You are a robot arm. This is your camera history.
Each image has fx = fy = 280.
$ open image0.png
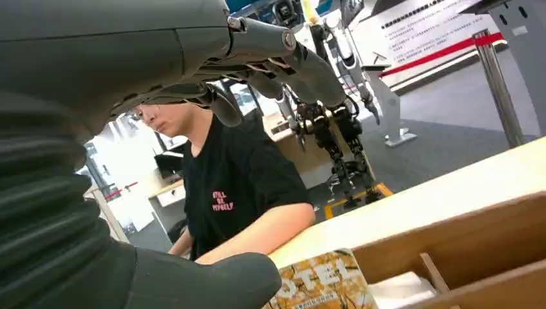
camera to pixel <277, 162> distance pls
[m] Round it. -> approx. 0.6 metres
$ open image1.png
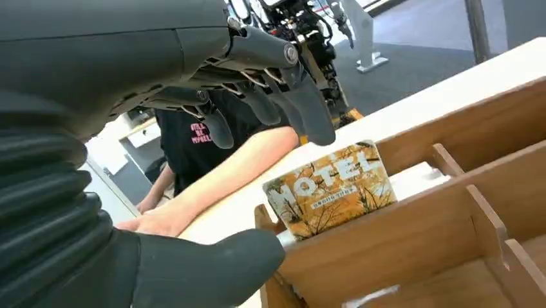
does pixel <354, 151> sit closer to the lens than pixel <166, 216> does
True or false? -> true
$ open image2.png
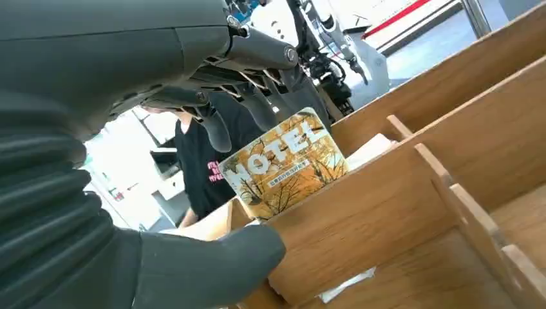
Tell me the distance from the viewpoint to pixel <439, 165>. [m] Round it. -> approx. 0.1 metres
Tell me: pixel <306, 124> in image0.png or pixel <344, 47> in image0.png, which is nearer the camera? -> pixel <344, 47> in image0.png
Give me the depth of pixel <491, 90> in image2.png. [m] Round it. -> approx. 0.1 metres
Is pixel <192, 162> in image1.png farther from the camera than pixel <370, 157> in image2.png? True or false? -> true
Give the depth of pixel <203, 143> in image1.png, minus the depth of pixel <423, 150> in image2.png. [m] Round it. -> 0.6 metres
